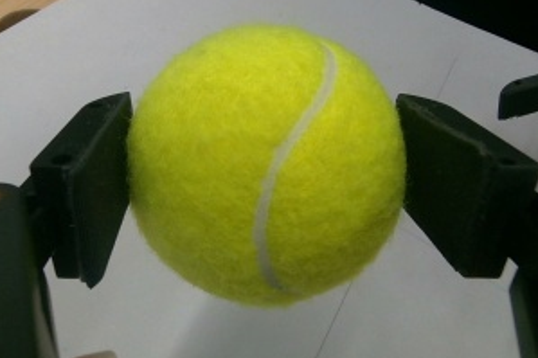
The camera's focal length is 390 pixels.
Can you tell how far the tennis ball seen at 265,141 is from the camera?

roughly 7.8 cm

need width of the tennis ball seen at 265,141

roughly 6.5 cm

